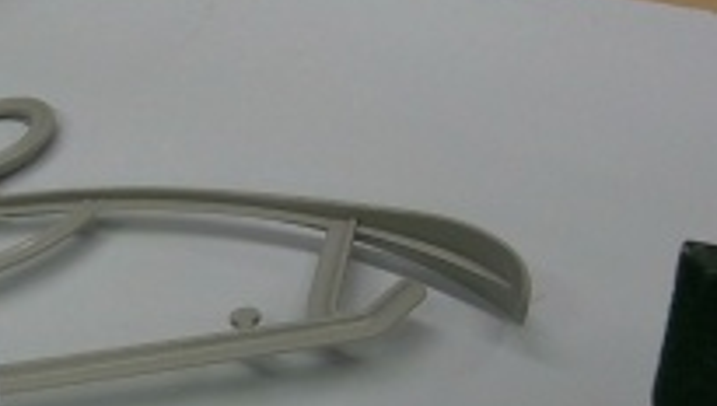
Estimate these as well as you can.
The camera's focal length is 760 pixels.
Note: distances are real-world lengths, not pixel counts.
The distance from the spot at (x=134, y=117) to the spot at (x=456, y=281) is 6.9 inches.
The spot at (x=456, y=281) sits 10.8 inches from the camera.
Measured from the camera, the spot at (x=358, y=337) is 9.9 inches away.
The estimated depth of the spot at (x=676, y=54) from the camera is 14.9 inches.
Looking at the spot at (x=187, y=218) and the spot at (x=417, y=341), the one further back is the spot at (x=187, y=218).
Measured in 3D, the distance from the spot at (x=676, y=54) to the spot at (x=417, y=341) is 8.3 inches.
